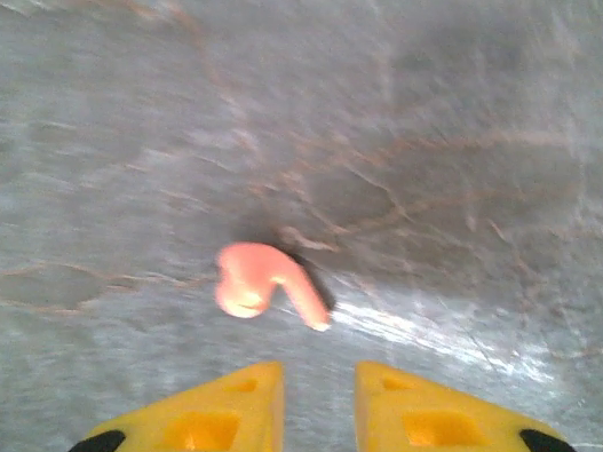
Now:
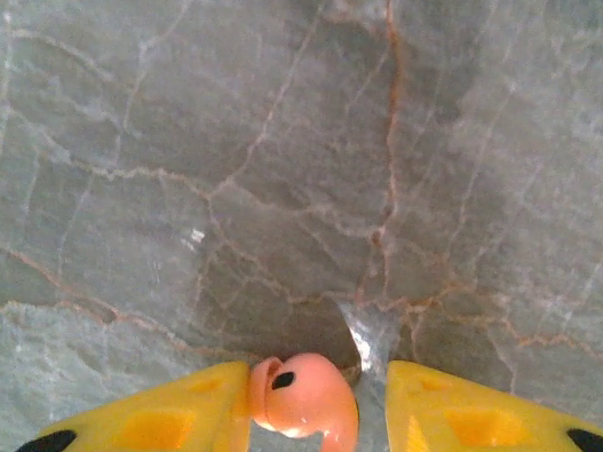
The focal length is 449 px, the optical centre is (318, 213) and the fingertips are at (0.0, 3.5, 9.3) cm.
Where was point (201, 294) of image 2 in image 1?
[172, 238]
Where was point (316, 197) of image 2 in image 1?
[194, 132]
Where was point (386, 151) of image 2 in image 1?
[210, 79]
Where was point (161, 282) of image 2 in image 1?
[148, 241]
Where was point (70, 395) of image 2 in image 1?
[138, 361]
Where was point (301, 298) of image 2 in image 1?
[225, 208]
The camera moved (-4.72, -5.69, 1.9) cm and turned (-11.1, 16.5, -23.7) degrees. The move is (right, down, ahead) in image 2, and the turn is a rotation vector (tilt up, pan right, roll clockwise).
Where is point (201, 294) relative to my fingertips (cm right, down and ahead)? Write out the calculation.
Match in image 1: (172, 238)
Lens distortion: small
Corrected for the turn = (172, 238) rotated by (11.1, -16.5, 23.7) degrees = (30, 48)
Shift in y = 48 - 294 = -246 px
Pixels from centre = 48 - 213 = -165 px
Depth = (focal length * move down - pixels from centre * move ahead) / shift = (449 * (-5.69) - (-165) * 1.9) / (-246) = (-2554.81 - (-313.5)) / (-246) = -2241.31 / (-246) = 9.1 cm
Right of the camera = (x - centre x) * depth / focal length = (201 - 318) * 9.1 / 449 = -2.4 cm
Down from the camera = (y - centre y) * depth / focal length = (294 - 213) * 9.1 / 449 = 1.6 cm
Offset = (right, down, depth) - fingertips = (-2.4, 1.6, 9.1) - (0.0, 3.5, 9.3) = (-2.4, -1.9, -0.2) cm
Between the fingers? maybe
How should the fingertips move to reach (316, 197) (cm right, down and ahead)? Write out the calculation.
Match in image 1: (194, 132)
Lens distortion: small
Corrected for the turn = (194, 132) rotated by (11.1, -16.5, 23.7) degrees = (102, -60)
Shift in y = -60 - 197 = -257 px
Pixels from centre = -60 - 213 = -273 px
Depth = (focal length * move down - pixels from centre * move ahead) / shift = (449 * (-5.69) - (-273) * 1.9) / (-257) = (-2554.81 - (-518.7)) / (-257) = -2036.11 / (-257) = 7.9 cm
Right of the camera = (x - centre x) * depth / focal length = (316 - 318) * 7.9 / 449 = 0.0 cm
Down from the camera = (y - centre y) * depth / focal length = (197 - 213) * 7.9 / 449 = -0.3 cm
Offset = (right, down, depth) - fingertips = (0.0, -0.3, 7.9) - (0.0, 3.5, 9.3) = (0.0, -3.8, -1.4) cm
Between the fingers? no
